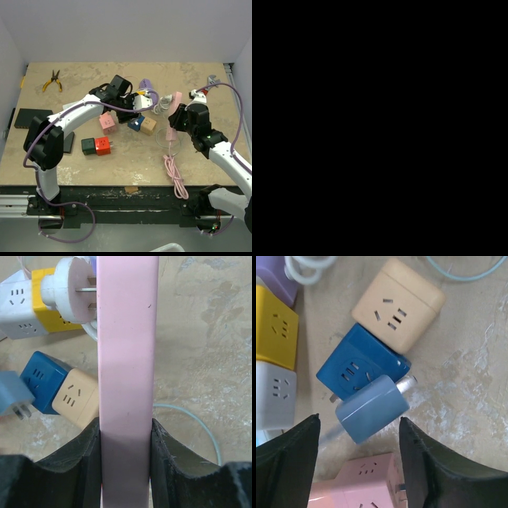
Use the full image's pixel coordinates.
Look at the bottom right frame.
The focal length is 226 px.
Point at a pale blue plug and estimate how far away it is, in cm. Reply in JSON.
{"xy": [371, 408], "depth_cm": 14.5}
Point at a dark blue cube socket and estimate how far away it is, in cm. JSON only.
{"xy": [358, 369], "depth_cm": 18.6}
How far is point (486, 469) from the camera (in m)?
0.069
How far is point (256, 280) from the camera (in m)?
0.205
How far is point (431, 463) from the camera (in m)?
0.076
